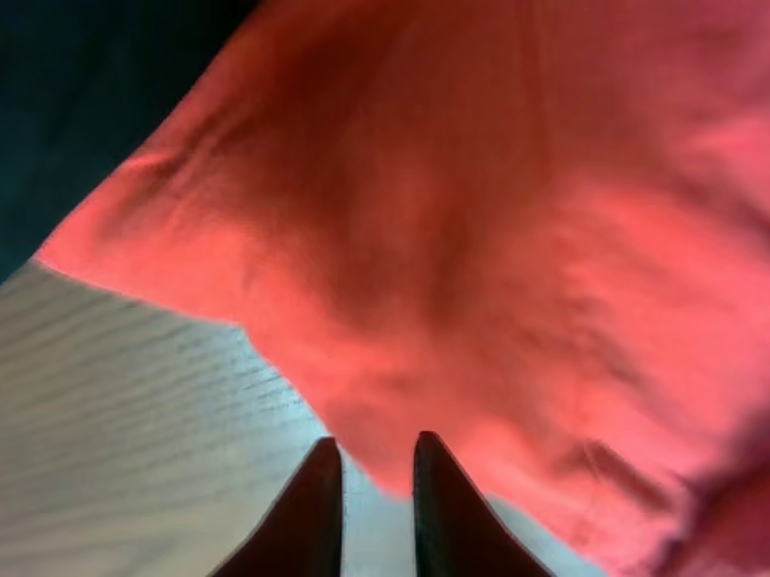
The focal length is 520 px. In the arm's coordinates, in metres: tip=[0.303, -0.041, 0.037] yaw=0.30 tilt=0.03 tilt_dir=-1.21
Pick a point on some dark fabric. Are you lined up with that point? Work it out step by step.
Dark fabric: pixel (23, 88)
Going straight down, the gripper lands at: (374, 325)
Error right in the picture ≈ -0.078 m
Error up in the picture ≈ 0.062 m
Picture right, in the arm's axes = (cos(yaw), sin(yaw)) = (cos(0.30), sin(0.30)) = (0.955, 0.296)
Picture up, in the arm's axes = (-sin(yaw), cos(yaw)) = (-0.296, 0.955)
Move = error right × picture right + error up × picture up = -0.078 × (0.955, 0.296) + 0.062 × (-0.296, 0.955) = (-0.093, 0.036) m
Goal = tip + move = (0.303, -0.041) + (-0.093, 0.036) = (0.210, -0.005) m
Distance to move = √((-0.093)² + 0.036²) = 0.100 m
Lined up (within 0.02 m)? 0.100 ≥ 0.02, so no
